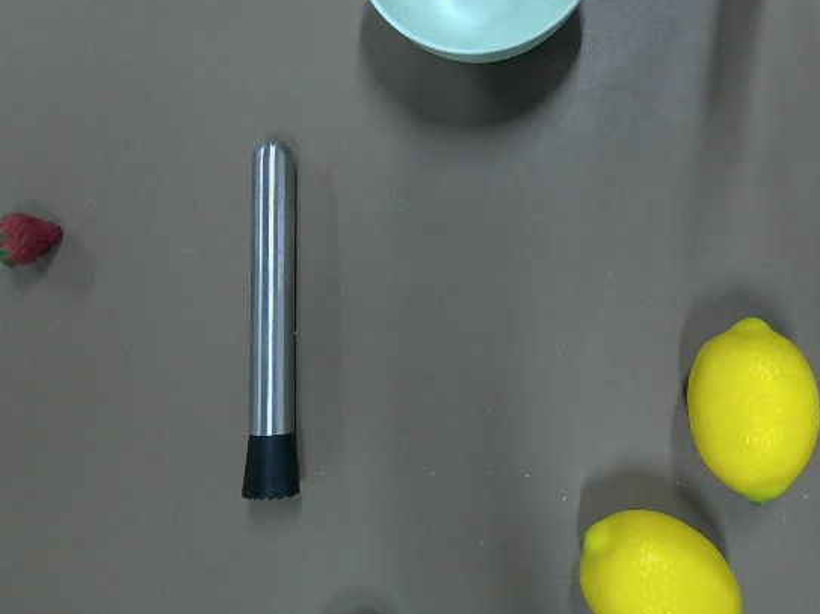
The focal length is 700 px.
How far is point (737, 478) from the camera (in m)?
0.347
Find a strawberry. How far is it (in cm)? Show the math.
Location: (27, 237)
Endpoints: (31, 216), (31, 261)
Size in the image = 261 − 216 = 45 px
True size ≈ 2.7 cm
Depth = focal length × true size ÷ size in the image = 700 × 2.7 ÷ 45 = 42.0 cm
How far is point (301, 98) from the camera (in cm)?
43.3
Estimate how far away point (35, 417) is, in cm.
43.1
